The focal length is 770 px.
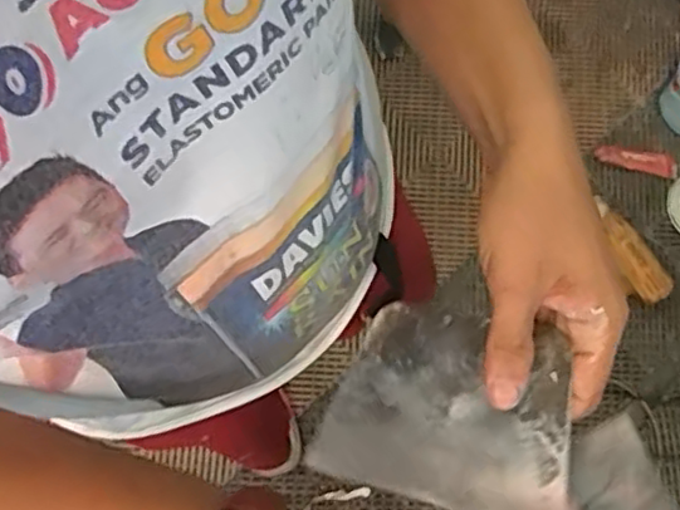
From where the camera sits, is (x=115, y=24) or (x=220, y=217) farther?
(x=220, y=217)

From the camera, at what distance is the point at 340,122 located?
38.2 cm

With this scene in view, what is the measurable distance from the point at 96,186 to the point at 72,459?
0.160 meters

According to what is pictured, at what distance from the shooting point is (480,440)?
0.384 metres

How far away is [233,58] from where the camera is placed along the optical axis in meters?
0.296

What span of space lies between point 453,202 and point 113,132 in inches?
51.35

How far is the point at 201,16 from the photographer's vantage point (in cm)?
27.2

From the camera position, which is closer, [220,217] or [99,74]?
[99,74]

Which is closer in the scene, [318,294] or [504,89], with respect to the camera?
[504,89]

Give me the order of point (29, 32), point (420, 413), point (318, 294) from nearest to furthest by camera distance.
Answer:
point (29, 32), point (420, 413), point (318, 294)

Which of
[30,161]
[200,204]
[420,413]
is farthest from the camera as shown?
[420,413]

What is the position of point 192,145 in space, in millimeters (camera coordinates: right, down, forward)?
(-60, -45, 320)

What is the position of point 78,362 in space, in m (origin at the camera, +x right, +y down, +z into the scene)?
(-0.134, 0.055, 0.412)

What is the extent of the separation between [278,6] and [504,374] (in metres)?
0.203

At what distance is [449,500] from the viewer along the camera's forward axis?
379 millimetres

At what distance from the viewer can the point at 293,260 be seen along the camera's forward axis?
414 millimetres

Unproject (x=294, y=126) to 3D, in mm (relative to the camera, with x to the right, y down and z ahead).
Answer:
(-20, -58, 349)

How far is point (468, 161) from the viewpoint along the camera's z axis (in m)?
1.513

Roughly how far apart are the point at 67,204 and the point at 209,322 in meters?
0.129

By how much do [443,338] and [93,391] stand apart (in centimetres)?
19.2

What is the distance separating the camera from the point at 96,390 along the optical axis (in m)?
0.433

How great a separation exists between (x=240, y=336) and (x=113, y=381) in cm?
7.2

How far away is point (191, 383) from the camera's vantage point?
18.04 inches
